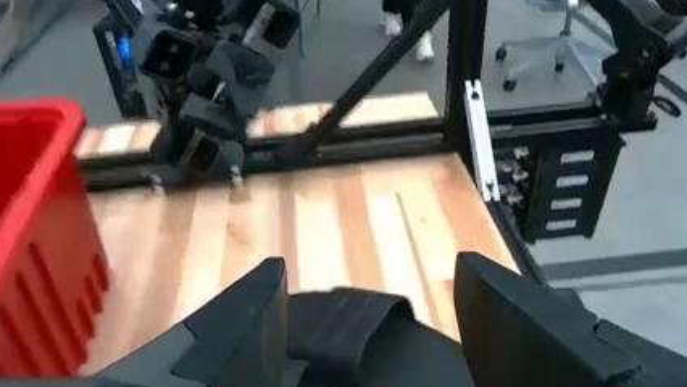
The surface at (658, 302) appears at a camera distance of 168.0 centimeters.
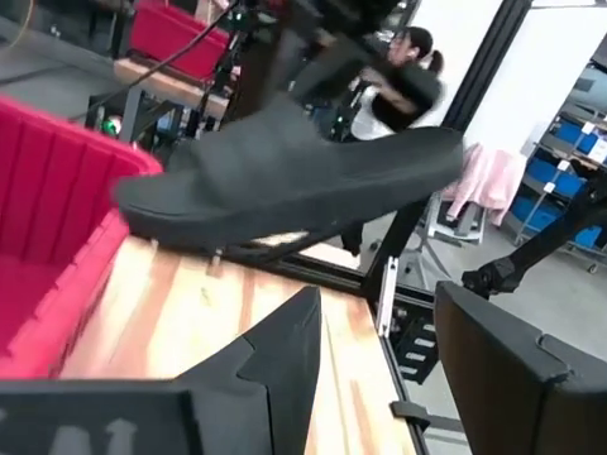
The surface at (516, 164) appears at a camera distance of 248.5 centimeters.
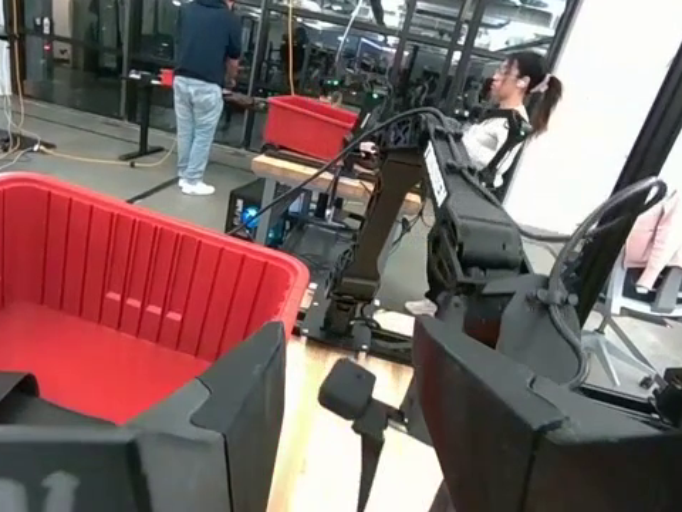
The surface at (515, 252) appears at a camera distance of 41.6 centimeters.
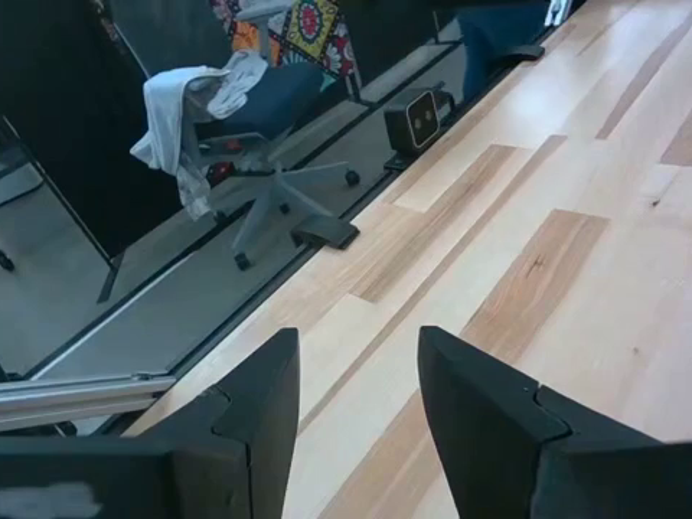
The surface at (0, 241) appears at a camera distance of 259.5 centimeters.
